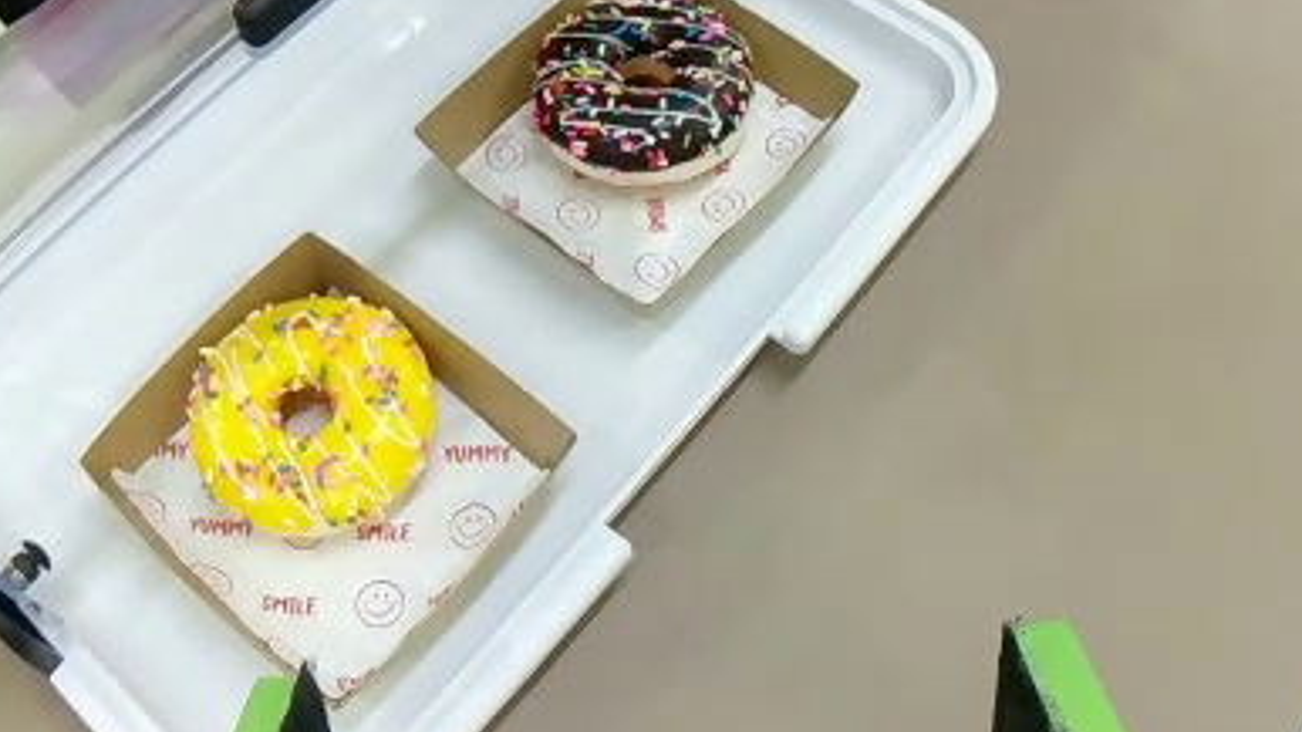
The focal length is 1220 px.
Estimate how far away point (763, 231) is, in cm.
50.4
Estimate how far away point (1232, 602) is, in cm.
43.3
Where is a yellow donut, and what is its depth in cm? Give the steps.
Pixel: (328, 349)
Endpoints: (190, 416), (433, 416)
Span in the image = 433 - 190 = 243 px
Real span ≈ 9.2 cm
Depth = focal length × real span / span in the image = 1220 × 9.2 / 243 = 46.2 cm
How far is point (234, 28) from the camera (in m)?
0.318
